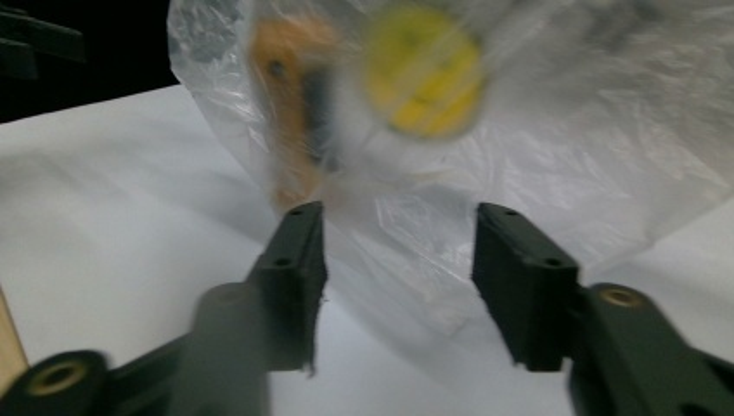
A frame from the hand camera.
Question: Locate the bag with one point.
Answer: x=553, y=148

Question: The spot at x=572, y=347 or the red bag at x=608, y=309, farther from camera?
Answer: not in view

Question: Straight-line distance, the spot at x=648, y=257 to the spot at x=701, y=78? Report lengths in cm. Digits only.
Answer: 13.9

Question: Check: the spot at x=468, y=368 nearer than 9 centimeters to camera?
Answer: no

